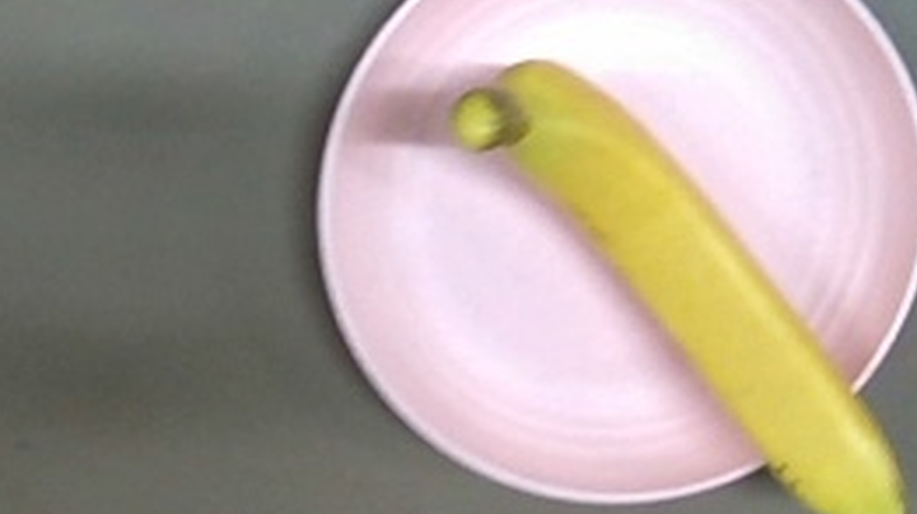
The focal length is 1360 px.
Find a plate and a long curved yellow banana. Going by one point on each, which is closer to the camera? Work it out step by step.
Plate: at (491, 326), depth ≈ 46.4 cm
Long curved yellow banana: at (593, 159), depth ≈ 41.3 cm
Compare the depths: 41.3 < 46.4
Answer: long curved yellow banana
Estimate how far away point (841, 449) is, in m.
0.411
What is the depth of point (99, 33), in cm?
46.3
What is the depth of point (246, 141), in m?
0.467
